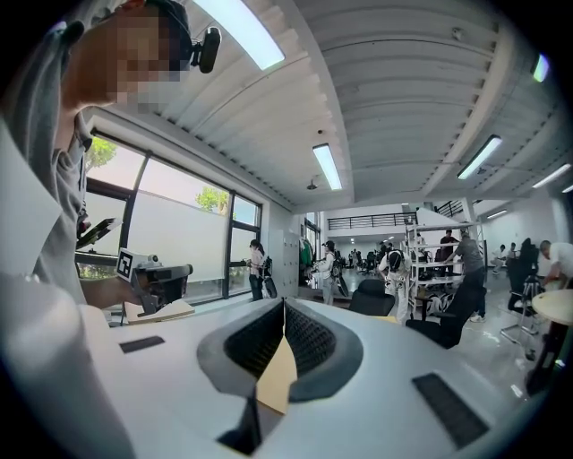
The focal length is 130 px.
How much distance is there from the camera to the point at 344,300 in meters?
2.999

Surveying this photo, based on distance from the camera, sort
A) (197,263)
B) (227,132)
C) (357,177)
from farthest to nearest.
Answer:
(357,177) → (197,263) → (227,132)

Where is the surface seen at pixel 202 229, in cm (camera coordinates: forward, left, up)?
(218.8, 143.3, 3.5)

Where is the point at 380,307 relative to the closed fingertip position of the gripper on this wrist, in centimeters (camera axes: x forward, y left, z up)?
(91.2, -91.7, -66.1)

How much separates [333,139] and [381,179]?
1651 mm

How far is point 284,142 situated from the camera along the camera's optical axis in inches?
70.70

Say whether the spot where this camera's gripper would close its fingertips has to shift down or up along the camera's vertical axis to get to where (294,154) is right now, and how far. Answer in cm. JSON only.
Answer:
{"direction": "up", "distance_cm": 131.5}

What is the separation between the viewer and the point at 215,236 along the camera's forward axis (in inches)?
94.44

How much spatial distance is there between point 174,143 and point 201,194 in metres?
0.966

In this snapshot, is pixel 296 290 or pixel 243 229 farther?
pixel 296 290

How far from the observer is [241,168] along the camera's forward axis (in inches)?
94.33

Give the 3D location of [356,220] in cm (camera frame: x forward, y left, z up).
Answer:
(498.3, -287.2, 46.6)

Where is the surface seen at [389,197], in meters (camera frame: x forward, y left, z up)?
(3.003, -2.763, 0.902)

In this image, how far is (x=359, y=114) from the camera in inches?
46.74

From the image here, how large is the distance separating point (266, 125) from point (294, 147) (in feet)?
1.834

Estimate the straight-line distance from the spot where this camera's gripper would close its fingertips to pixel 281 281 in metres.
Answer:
2.972

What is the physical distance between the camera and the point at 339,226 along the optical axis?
5188mm

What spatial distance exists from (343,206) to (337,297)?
2.400m

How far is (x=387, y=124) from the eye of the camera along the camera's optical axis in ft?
3.966

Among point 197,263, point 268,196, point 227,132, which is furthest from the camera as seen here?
point 268,196

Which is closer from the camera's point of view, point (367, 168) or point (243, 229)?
point (367, 168)

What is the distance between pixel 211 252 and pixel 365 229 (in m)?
5.200

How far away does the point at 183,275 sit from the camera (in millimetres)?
250

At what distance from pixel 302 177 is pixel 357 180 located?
1.224 meters

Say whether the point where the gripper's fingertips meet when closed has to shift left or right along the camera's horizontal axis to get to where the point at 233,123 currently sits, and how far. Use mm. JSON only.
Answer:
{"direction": "left", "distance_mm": 649}

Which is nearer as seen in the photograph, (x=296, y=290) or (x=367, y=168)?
(x=367, y=168)

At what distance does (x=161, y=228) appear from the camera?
159.8cm
